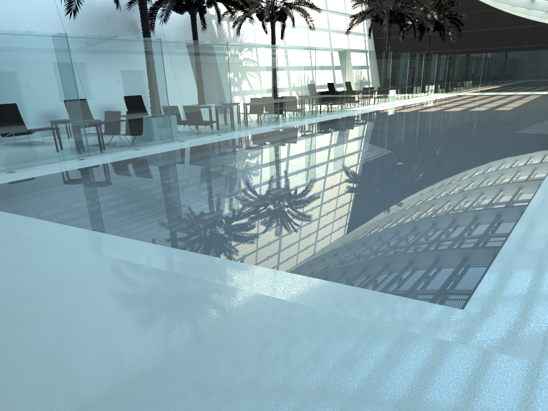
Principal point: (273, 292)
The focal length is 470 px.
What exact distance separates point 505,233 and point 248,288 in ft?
9.97

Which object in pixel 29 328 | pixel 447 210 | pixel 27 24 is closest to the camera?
pixel 29 328

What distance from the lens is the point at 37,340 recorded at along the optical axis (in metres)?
3.23

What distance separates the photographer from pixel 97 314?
140 inches

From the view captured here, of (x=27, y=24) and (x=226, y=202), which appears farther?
(x=27, y=24)

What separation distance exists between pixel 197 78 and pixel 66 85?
14.4ft

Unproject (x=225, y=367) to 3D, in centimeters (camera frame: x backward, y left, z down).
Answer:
(-283, 30, 46)

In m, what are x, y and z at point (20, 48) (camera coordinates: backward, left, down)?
(-9.55, 5.20, -4.99)

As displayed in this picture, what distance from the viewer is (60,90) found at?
10.4 metres

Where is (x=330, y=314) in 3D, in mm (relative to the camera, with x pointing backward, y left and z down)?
(-3420, -414, 162)

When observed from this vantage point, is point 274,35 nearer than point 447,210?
No

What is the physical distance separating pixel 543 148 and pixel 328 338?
977cm

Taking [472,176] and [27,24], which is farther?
[27,24]

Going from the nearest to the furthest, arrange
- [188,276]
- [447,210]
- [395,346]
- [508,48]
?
[395,346] → [188,276] → [447,210] → [508,48]

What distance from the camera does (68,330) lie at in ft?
11.0

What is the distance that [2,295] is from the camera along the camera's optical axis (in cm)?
394

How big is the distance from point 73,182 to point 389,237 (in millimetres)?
6273

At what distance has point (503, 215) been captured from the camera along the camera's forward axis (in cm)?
573

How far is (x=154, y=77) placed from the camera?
12.5 metres

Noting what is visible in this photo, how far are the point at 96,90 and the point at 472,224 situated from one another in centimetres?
960

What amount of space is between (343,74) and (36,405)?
21.8m

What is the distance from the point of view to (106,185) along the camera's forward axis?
327 inches

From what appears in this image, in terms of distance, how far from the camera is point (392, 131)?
14.4 meters
